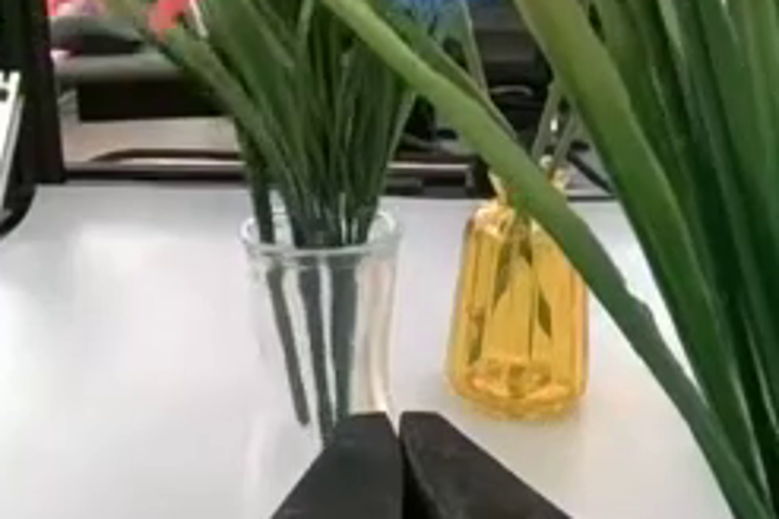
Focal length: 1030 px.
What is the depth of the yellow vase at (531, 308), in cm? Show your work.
Physical span ≈ 5.6 cm
Endpoints: (458, 297), (584, 317)
Apparent span = √((584 − 458)² + (317 − 297)²) = 128 px
Distance from the camera = focal length × physical span ÷ apparent span = 1030 × 5.6 ÷ 128 = 45.1 cm
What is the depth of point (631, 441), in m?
0.444
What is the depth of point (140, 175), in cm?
83.9
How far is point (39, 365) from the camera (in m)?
0.531
